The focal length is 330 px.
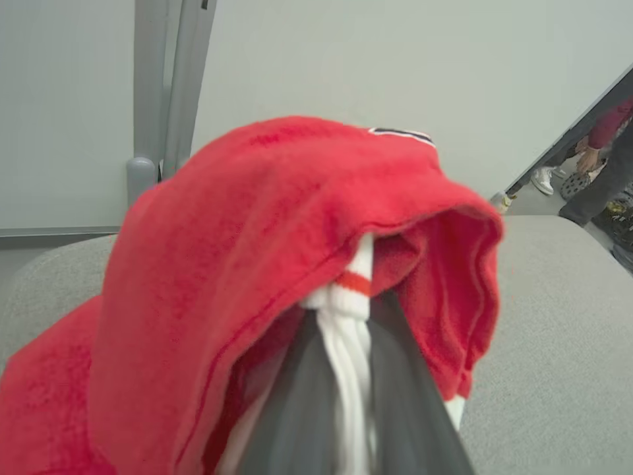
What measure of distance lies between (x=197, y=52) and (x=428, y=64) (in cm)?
36.5

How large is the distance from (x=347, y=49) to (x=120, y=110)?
32.7 centimetres

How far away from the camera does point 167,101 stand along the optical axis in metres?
0.461

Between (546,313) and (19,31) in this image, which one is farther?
(546,313)

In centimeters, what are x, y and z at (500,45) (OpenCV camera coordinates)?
(33.1, -34.5, 54.7)

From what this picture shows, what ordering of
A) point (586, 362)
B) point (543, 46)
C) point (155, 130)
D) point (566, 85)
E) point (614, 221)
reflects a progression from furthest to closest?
point (614, 221) > point (566, 85) > point (543, 46) > point (155, 130) > point (586, 362)

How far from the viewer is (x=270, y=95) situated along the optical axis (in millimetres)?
495

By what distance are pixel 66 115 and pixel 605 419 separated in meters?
0.750

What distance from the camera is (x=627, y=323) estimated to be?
1.623 ft

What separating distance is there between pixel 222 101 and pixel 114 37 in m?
0.143

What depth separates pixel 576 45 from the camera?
0.599 m

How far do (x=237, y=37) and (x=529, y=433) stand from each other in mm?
554

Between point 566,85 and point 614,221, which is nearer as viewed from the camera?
point 566,85

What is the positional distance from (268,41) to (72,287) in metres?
0.369

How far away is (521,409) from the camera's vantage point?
300 mm

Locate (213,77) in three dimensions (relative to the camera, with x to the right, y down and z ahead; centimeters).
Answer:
(-14.1, -21.9, 45.1)

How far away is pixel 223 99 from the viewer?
479 mm

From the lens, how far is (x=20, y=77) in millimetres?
378

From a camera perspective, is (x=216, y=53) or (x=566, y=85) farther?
(x=566, y=85)

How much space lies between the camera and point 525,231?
585 mm

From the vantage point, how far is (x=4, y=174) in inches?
18.01

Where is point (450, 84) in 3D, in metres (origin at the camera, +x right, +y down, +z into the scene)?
(0.250, -0.286, 0.580)

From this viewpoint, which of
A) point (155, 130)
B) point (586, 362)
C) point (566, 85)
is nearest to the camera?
point (586, 362)
